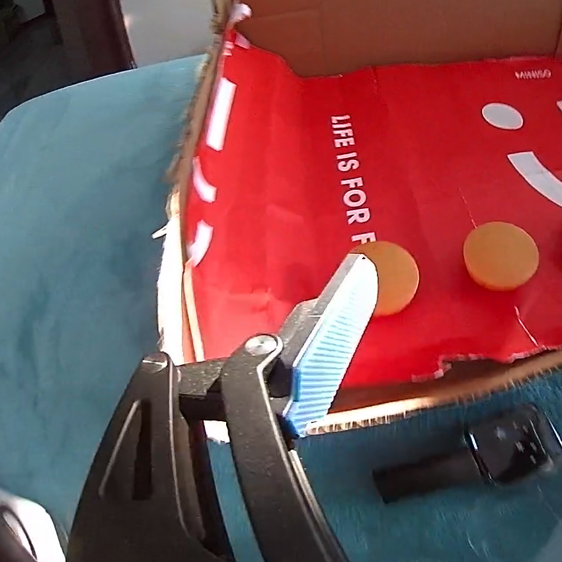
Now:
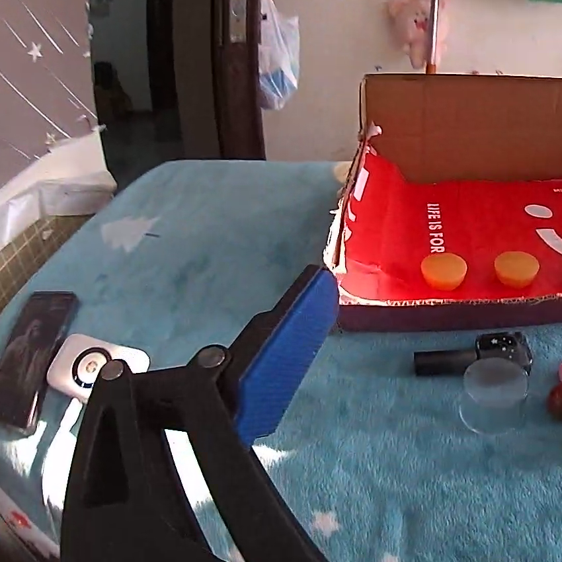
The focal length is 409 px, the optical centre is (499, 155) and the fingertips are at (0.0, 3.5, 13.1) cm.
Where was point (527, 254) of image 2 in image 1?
[514, 228]
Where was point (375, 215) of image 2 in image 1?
[251, 168]
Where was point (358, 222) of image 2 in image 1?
[220, 200]
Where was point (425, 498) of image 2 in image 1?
out of view
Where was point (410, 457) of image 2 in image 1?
out of view
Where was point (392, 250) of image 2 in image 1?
[285, 236]
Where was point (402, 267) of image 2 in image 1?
[307, 271]
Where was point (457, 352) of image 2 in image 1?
[442, 457]
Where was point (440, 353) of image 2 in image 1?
[416, 465]
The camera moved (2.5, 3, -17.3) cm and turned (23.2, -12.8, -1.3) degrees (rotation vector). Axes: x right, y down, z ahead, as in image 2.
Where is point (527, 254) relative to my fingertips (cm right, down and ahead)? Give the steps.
Same point in image 1: (514, 228)
Lens distortion: small
With the camera's turn undone = (514, 228) rotated by (-23.2, 12.8, 1.3) degrees = (617, 433)
Parallax in y = 433 - 254 = 179 px
Pixels from centre = 433 - 155 = 278 px
Depth = (focal length * move down - pixels from centre * move ahead) / parallax = (409 * 3 - 278 * (-17.3)) / 179 = (1227 - (-4809.4)) / 179 = 6036.4 / 179 = 33.7 cm
Right of the camera: about 2.4 cm
Down from the camera: about 8.4 cm
From the fingertips = (right, down, depth) - fingertips = (2.4, 8.4, 33.7) - (0.0, 3.5, 13.1) = (2.4, 4.9, 20.6) cm
If I closed now, would that point be between the fingertips? no
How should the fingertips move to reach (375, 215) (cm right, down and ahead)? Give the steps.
Same point in image 1: (251, 168)
Lens distortion: large, but it mostly cancels out here
With the camera's turn undone = (251, 168) rotated by (-23.2, 12.8, 1.3) degrees = (345, 331)
Parallax in y = 331 - 215 = 116 px
Pixels from centre = 331 - 155 = 176 px
Depth = (focal length * move down - pixels from centre * move ahead) / parallax = (409 * 3 - 176 * (-17.3)) / 116 = (1227 - (-3044.8)) / 116 = 4271.8 / 116 = 36.8 cm
Right of the camera: about -11.6 cm
Down from the camera: about 5.6 cm
From the fingertips = (right, down, depth) - fingertips = (-11.6, 5.6, 36.8) - (0.0, 3.5, 13.1) = (-11.6, 2.1, 23.7) cm
If I closed now, would that point be between the fingertips? no
